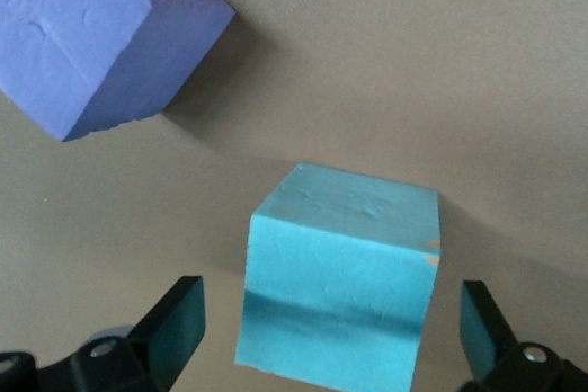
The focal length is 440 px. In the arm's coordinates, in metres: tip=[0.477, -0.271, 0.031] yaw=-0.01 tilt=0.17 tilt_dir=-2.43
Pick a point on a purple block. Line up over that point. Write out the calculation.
Purple block: at (76, 32)
Where the gripper would land: (333, 301)
Error right in the picture ~ -0.071 m
Error up in the picture ~ 0.100 m
Picture right, in the arm's axes = (cos(yaw), sin(yaw)) = (cos(-0.01), sin(-0.01)) = (1.000, -0.010)
Picture up, in the arm's axes = (-sin(yaw), cos(yaw)) = (0.010, 1.000)
Move = error right * picture right + error up * picture up = -0.071 * (1.000, -0.010) + 0.100 * (0.010, 1.000) = (-0.070, 0.101) m
Target = tip + move = (0.477, -0.271) + (-0.070, 0.101) = (0.407, -0.170) m
Length of the move = sqrt((-0.070)**2 + 0.101**2) = 0.123 m
Lined up to begin with (within 0.02 m)? 0.123 >= 0.02, so no
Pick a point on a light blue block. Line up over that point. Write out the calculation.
Light blue block: at (340, 301)
Where the gripper would land: (333, 301)
Error right in the picture ~ 0.007 m
Error up in the picture ~ 0.014 m
Picture right, in the arm's axes = (cos(yaw), sin(yaw)) = (cos(-0.01), sin(-0.01)) = (1.000, -0.010)
Picture up, in the arm's axes = (-sin(yaw), cos(yaw)) = (0.010, 1.000)
Move = error right * picture right + error up * picture up = 0.007 * (1.000, -0.010) + 0.014 * (0.010, 1.000) = (0.007, 0.014) m
Target = tip + move = (0.477, -0.271) + (0.007, 0.014) = (0.484, -0.257) m
Length of the move = sqrt(0.007**2 + 0.014**2) = 0.016 m
Lined up to begin with (within 0.02 m)? 0.016 < 0.02, so yes
